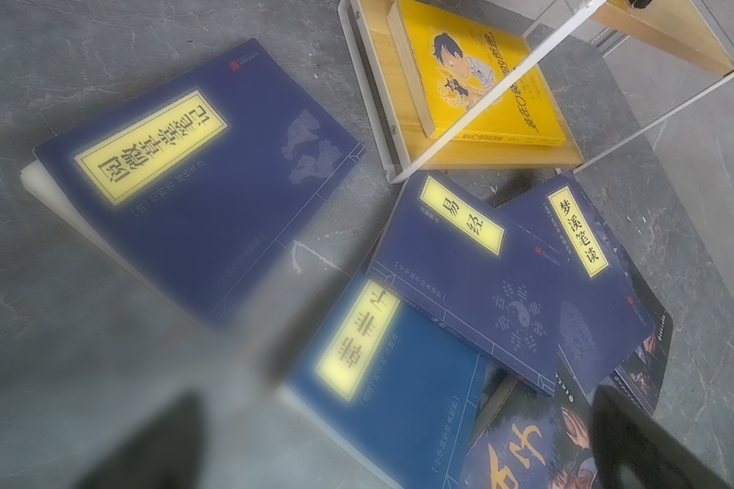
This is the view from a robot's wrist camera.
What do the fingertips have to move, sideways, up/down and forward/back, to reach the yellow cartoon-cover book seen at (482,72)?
Right: 96 mm, up: 11 mm and forward: 377 mm.

